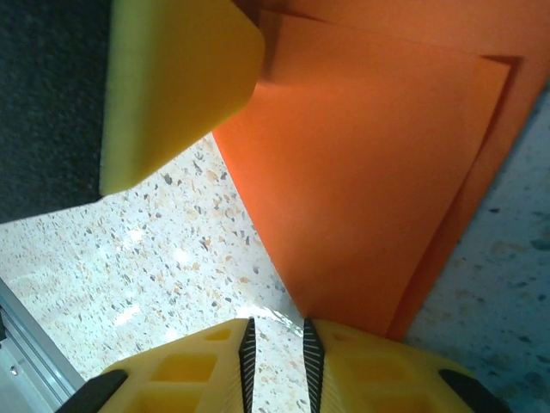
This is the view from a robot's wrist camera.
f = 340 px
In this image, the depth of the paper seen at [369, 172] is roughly 7.1 cm.
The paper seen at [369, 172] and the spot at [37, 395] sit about 38.9 cm from each other.
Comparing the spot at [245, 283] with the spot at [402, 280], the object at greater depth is the spot at [245, 283].
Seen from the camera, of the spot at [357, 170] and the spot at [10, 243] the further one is the spot at [10, 243].
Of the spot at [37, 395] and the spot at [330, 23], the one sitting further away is the spot at [37, 395].
